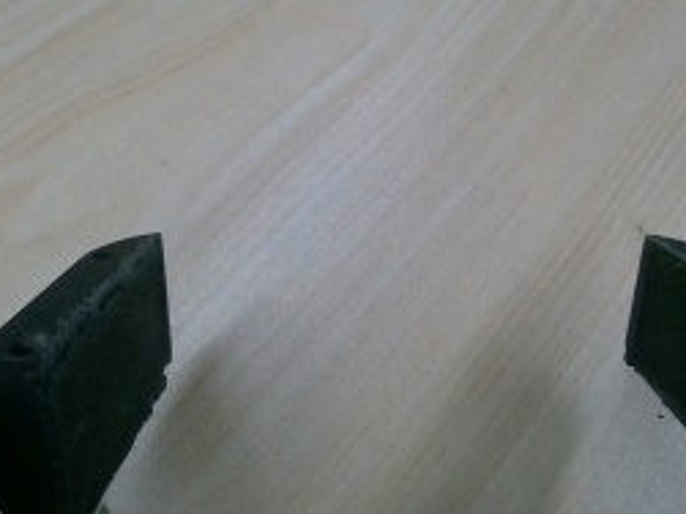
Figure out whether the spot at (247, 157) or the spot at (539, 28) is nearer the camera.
That's the spot at (247, 157).
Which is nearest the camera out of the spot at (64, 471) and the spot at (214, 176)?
Looks like the spot at (64, 471).
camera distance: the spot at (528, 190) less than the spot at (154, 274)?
No.
